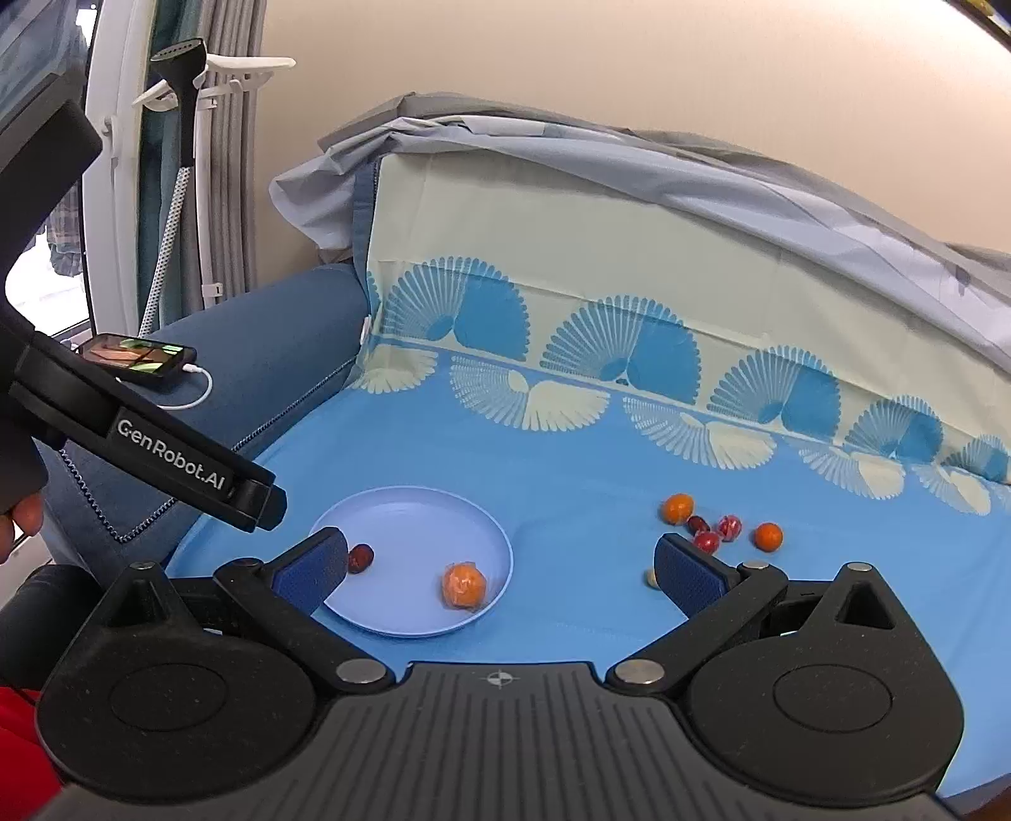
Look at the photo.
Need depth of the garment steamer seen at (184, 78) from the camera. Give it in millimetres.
It's roughly 544 millimetres from the lens.
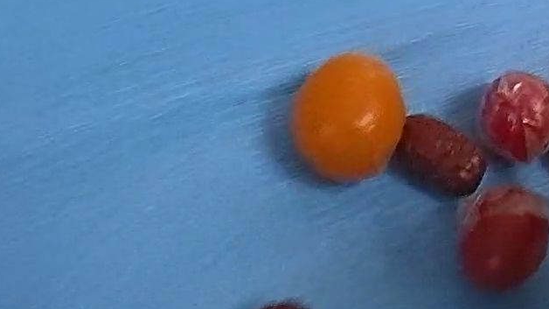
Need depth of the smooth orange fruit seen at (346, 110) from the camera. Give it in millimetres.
It's roughly 188 millimetres from the lens.
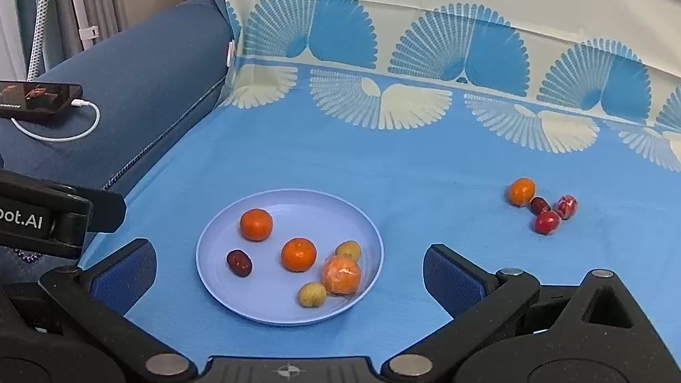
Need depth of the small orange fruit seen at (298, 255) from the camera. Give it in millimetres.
It's roughly 424 millimetres from the lens.
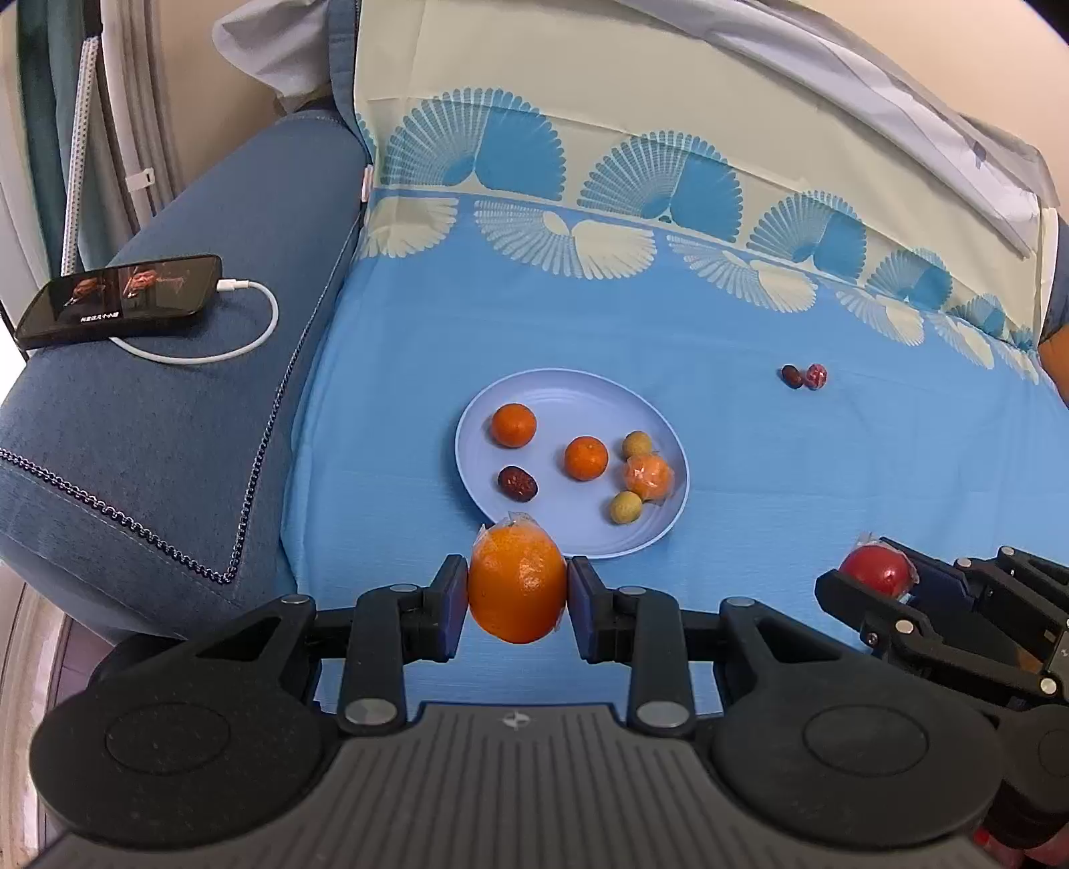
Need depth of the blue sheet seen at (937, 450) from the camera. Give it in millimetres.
It's roughly 522 millimetres from the lens.
